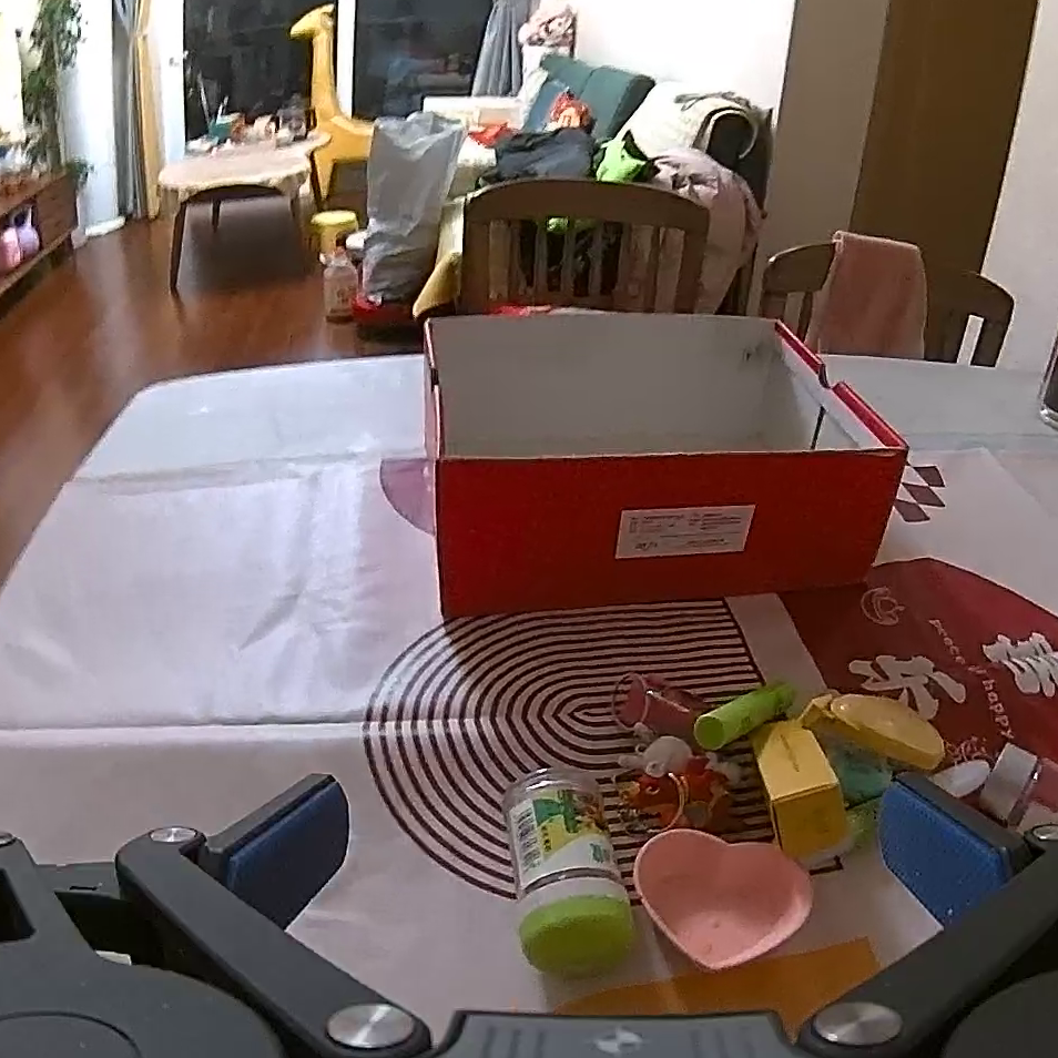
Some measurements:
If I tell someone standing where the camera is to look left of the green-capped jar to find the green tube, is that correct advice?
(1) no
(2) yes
1
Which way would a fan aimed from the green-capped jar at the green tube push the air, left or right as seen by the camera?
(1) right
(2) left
1
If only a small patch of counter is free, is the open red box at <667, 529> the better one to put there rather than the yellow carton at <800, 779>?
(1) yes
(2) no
2
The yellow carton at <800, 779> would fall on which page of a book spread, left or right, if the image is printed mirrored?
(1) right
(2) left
2
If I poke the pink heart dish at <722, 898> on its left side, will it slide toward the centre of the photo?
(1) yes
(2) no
2
